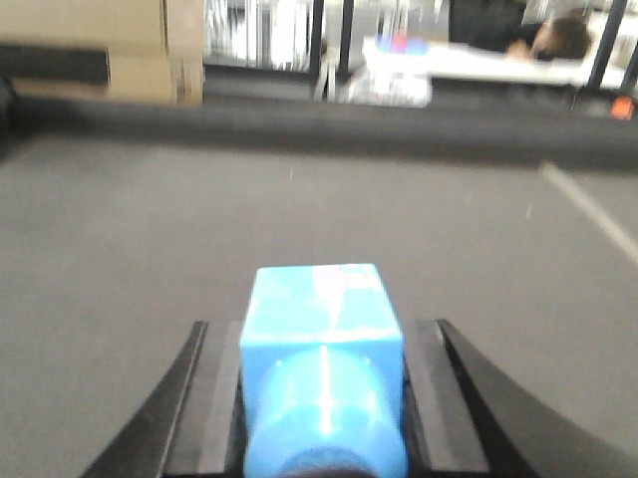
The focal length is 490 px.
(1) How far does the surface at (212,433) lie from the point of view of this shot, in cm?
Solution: 8.0 cm
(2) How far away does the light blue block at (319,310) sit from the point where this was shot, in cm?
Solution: 10.1 cm
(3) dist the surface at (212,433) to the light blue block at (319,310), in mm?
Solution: 32 mm
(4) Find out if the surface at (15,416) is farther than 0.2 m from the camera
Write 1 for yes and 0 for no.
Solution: 1
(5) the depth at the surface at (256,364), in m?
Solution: 0.092 m
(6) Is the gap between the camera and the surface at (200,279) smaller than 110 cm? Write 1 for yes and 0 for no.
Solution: 1
